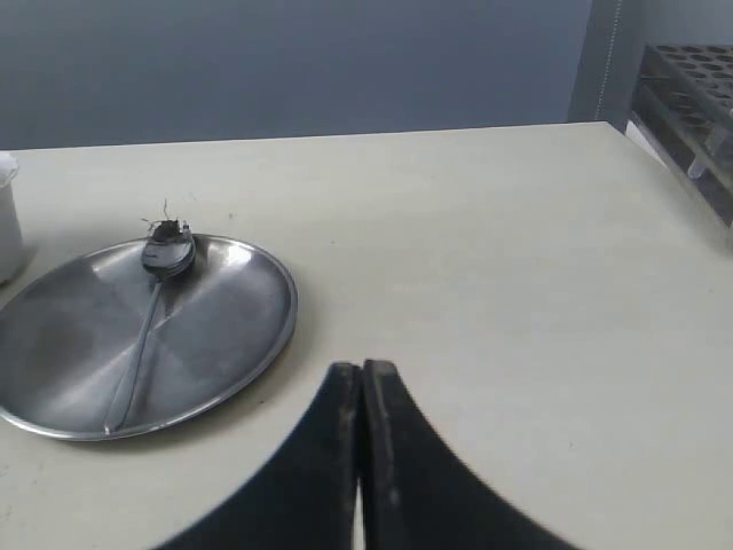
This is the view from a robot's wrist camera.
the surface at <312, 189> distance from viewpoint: 56.8 centimetres
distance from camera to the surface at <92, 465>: 31.3 centimetres
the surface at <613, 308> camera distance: 41.1 centimetres
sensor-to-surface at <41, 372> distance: 35.6 centimetres
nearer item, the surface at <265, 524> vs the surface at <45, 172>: The surface at <265, 524>
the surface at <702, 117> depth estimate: 52.1 centimetres
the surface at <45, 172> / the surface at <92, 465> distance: 40.4 centimetres
